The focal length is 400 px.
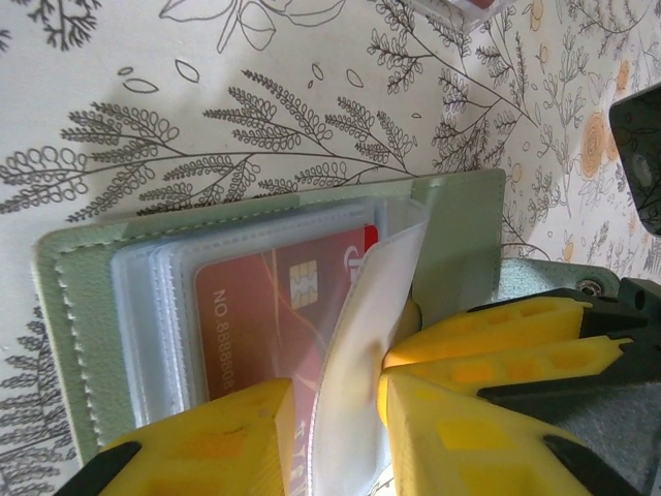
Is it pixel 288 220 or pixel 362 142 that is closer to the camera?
pixel 288 220

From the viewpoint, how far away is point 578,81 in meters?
0.21

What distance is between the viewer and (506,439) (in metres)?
0.07

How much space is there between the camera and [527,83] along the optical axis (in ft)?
0.58

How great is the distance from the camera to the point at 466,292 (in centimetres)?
16.5

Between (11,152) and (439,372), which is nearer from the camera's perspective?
(11,152)

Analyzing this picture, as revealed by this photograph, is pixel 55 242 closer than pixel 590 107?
Yes

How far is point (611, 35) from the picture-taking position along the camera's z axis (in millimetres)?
231

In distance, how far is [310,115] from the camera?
0.345 ft

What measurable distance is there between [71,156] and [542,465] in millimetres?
93

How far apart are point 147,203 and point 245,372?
4.2 cm

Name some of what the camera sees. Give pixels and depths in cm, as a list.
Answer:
- sleeved red card (269, 310): 9.1 cm

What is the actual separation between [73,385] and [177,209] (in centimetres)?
4.0

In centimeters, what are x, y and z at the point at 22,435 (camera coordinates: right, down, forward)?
(-5.9, 3.5, 7.5)

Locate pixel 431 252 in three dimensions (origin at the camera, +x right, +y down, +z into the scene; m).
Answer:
(0.035, 0.001, 0.143)

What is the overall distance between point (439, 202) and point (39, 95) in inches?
4.55

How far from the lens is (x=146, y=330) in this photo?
0.251 feet

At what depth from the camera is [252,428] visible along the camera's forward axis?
69 millimetres
